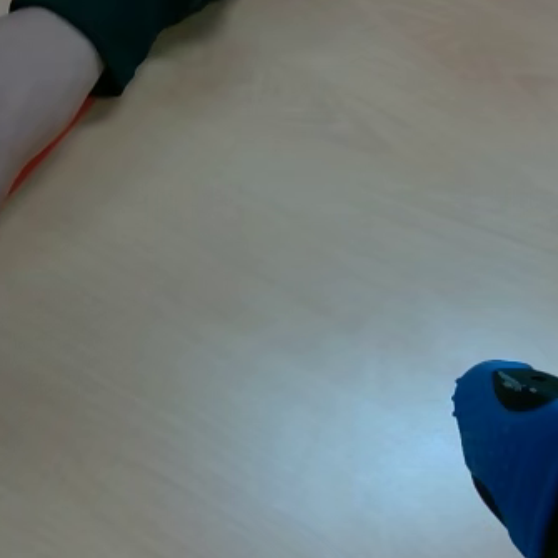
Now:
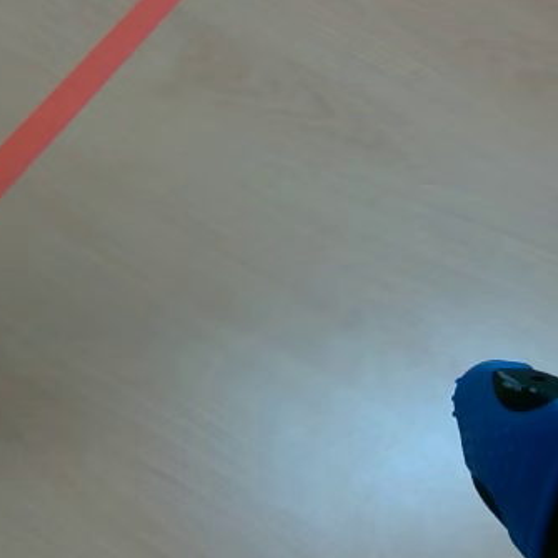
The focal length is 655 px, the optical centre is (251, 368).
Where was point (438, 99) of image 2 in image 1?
[438, 104]
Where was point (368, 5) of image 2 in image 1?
[368, 11]
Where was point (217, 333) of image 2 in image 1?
[218, 337]
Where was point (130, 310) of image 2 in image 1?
[132, 314]
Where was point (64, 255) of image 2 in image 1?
[65, 259]
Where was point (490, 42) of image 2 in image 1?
[489, 48]
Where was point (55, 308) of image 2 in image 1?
[57, 312]
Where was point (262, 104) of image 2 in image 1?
[262, 109]
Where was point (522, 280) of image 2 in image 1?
[521, 284]
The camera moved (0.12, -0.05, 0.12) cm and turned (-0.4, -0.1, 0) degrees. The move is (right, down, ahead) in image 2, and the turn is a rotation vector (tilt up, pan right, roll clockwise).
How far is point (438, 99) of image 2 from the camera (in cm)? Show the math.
Match in image 1: (438, 104)
Lens distortion: small
Corrected for the turn = (438, 104) rotated by (0.4, 0.1, 0) degrees = (440, 99)
Shift in x = 440 - 438 = 2 px, too small to triangulate
Depth ≈ 39.5 cm
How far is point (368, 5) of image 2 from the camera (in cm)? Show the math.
Match in image 1: (368, 11)
Lens distortion: small
Corrected for the turn = (368, 11) rotated by (0.4, 0.1, 0) degrees = (370, 5)
Shift in x = 370 - 368 = 2 px, too small to triangulate
Depth ≈ 42.3 cm
